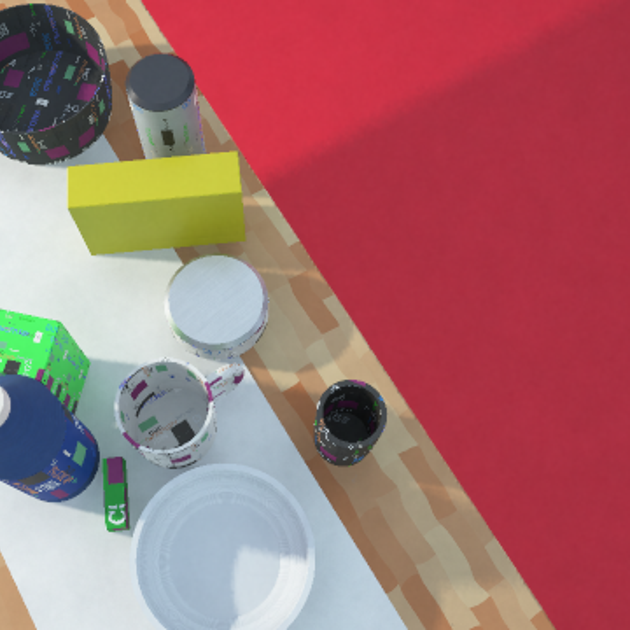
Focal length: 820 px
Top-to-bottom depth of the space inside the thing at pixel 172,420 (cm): 7.0 centimetres
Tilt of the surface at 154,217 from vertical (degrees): 0°
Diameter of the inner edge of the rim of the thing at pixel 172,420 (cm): 6.6 centimetres
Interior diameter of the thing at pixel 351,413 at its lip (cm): 4.2 centimetres
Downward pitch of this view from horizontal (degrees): 70°
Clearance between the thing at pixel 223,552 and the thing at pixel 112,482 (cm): 1.7 centimetres
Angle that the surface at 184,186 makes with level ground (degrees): 0°
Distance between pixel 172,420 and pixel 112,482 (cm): 6.9 centimetres
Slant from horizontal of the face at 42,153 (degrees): 83°
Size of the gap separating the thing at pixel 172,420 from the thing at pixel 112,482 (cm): 1.2 centimetres
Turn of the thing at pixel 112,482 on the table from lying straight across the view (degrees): 82°
